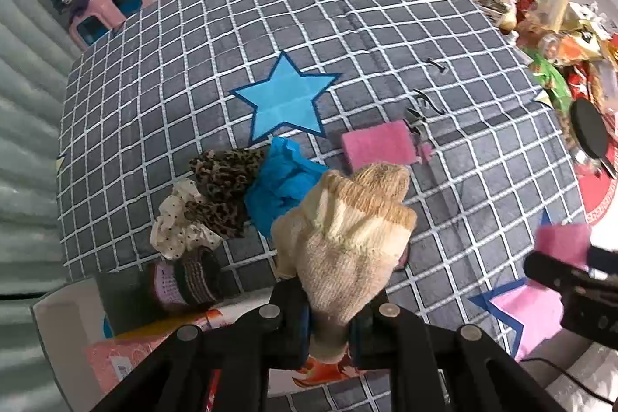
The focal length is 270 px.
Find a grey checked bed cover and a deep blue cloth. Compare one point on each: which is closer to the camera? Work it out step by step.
Grey checked bed cover: at (150, 99), depth ≈ 31.0 cm
Deep blue cloth: at (286, 176), depth ≈ 24.7 cm
Comparison: 24.7 < 31.0
Closer: deep blue cloth
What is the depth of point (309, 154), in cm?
29.2
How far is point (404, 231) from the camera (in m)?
0.084
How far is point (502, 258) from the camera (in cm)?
26.4
